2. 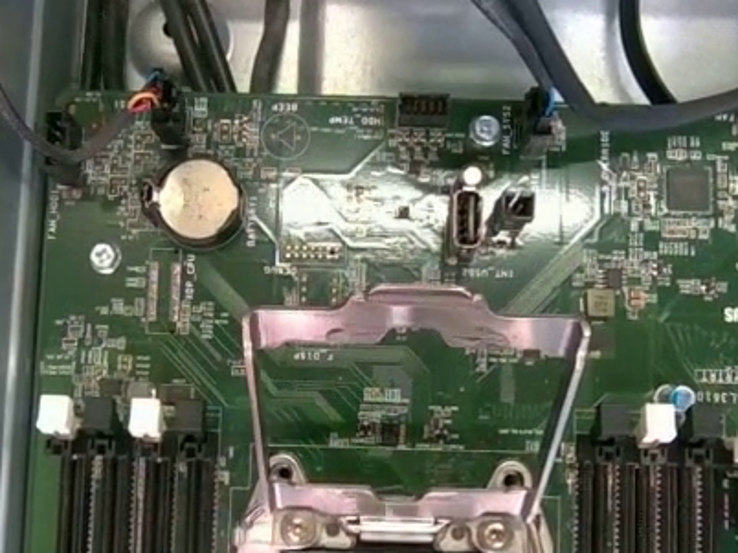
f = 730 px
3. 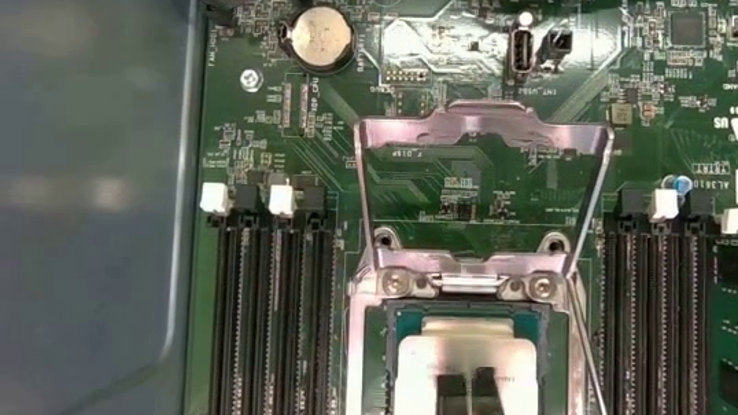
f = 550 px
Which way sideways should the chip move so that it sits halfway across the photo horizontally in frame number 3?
Left.
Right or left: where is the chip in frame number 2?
Right.
